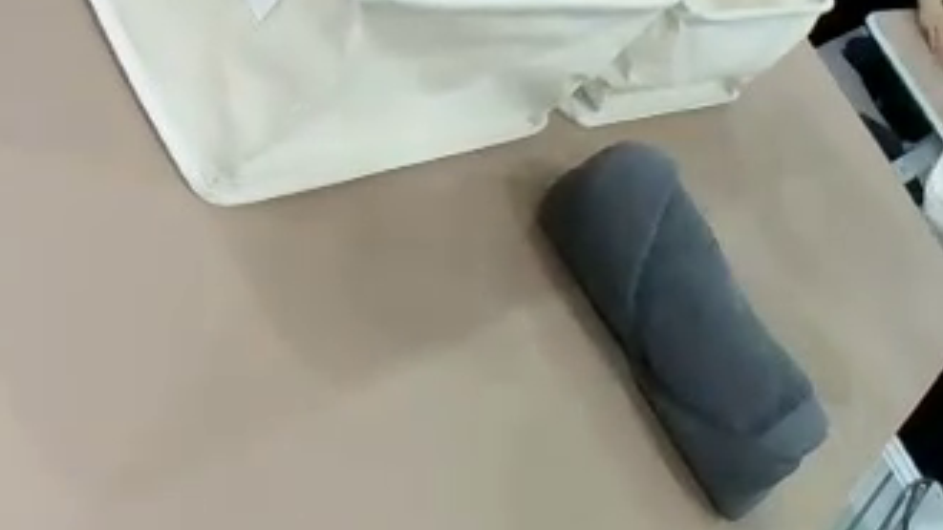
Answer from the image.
Question: width of the dark grey towel? Measure in cm. Roughly is fine.
Answer: About 7 cm

Question: How long is the dark grey towel physically? Measure in cm. Roughly is fine.
Answer: About 21 cm

Question: What depth would a depth sensor at the camera report for the dark grey towel? Measure in cm. Roughly is fine.
Answer: About 56 cm

